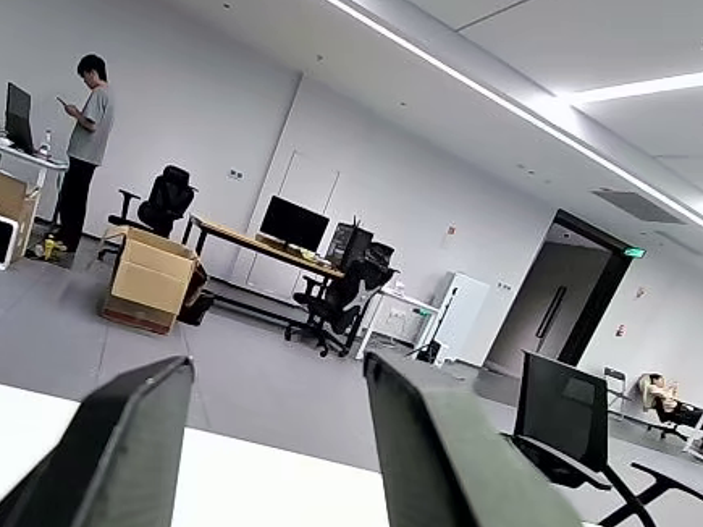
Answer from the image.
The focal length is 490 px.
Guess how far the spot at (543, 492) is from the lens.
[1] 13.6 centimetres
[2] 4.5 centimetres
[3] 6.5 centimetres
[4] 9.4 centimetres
3
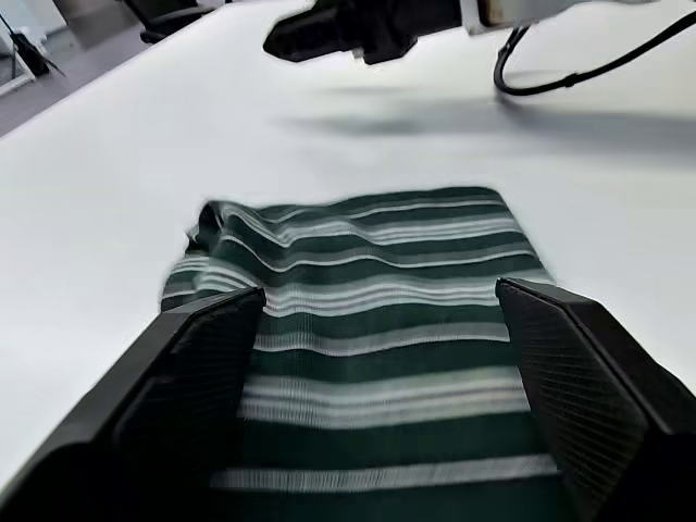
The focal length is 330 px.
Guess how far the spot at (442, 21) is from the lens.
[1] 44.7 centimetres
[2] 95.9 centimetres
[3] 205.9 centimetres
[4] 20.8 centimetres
4
